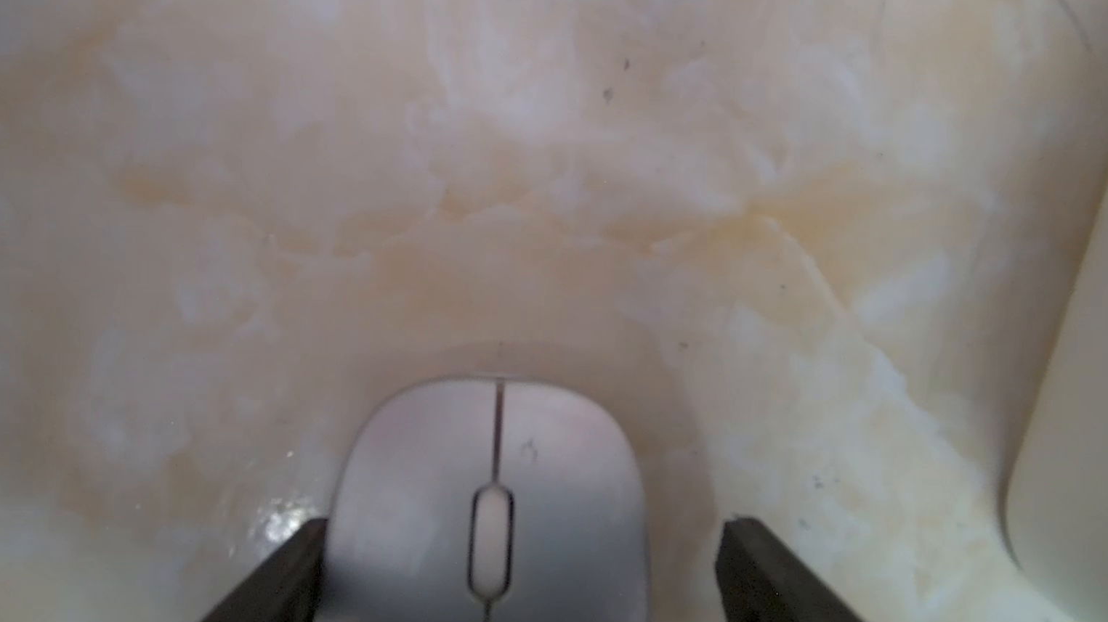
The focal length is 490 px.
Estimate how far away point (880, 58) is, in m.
0.110
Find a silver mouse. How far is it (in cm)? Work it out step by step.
Location: (484, 551)
Edges: (325, 545), (646, 545)
Size in the image = 646 - 325 = 321 px
True size: about 5.4 cm
Depth = focal length * true size / size in the image = 490 * 5.4 / 321 = 8.2 cm
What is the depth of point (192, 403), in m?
0.097
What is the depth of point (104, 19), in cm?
9.9
